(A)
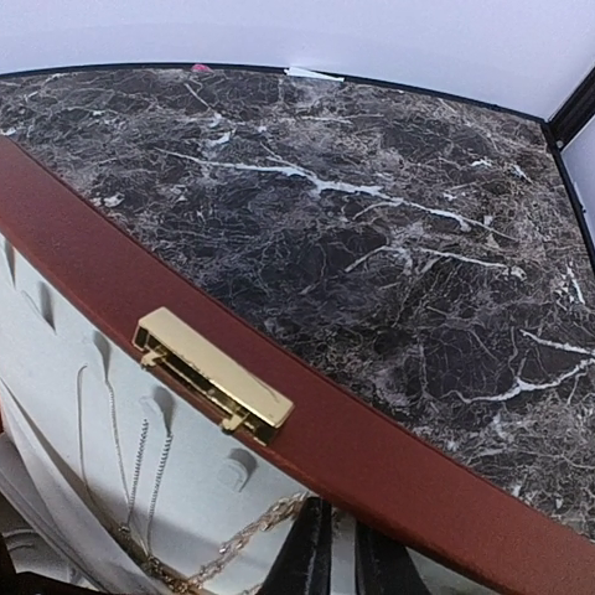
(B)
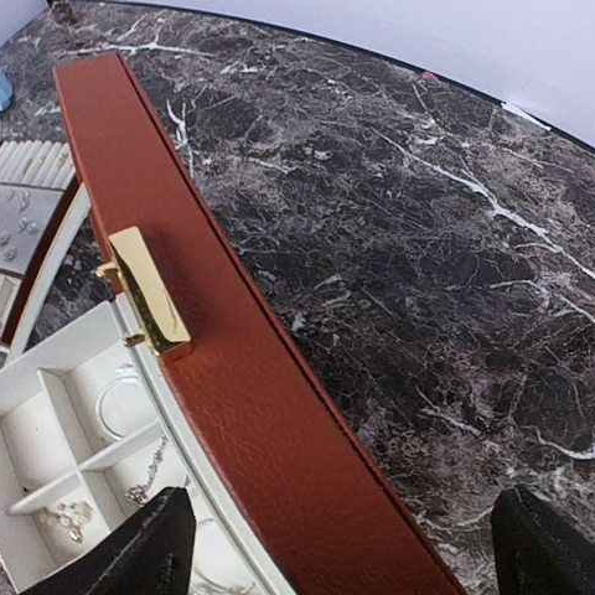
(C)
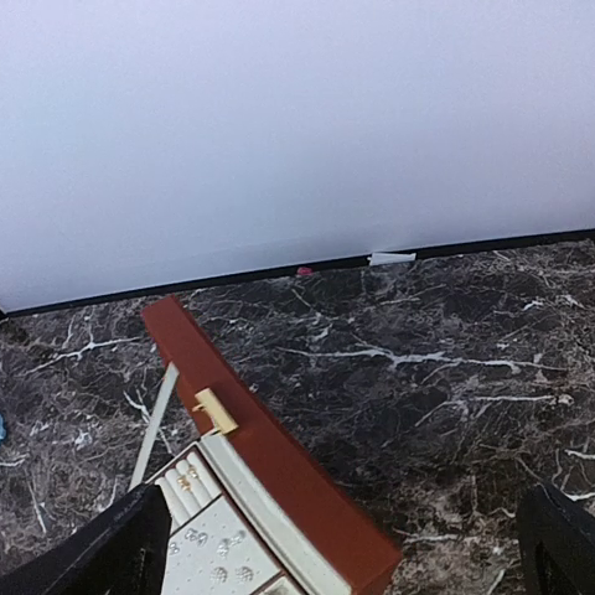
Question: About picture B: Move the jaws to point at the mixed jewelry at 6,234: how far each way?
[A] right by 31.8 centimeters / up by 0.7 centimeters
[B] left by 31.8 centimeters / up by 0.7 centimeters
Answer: B

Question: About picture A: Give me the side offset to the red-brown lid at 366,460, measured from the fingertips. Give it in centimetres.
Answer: right by 0.5 centimeters

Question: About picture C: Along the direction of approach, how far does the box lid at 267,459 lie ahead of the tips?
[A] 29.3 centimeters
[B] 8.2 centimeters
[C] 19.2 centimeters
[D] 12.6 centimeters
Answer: B

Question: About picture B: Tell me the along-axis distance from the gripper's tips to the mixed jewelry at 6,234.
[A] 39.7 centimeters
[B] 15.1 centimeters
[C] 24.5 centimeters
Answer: C

